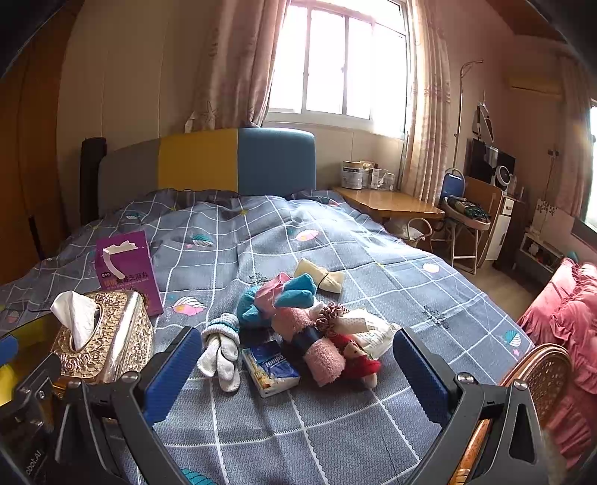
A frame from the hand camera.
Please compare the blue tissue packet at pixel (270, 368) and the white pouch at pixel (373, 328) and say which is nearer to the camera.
blue tissue packet
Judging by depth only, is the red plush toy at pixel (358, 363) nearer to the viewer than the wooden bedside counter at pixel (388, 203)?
yes
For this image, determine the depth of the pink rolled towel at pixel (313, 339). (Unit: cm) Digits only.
29.3
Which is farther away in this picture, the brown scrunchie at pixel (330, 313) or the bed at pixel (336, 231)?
bed
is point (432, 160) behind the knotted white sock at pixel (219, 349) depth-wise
yes
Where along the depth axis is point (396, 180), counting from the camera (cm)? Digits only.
151.0
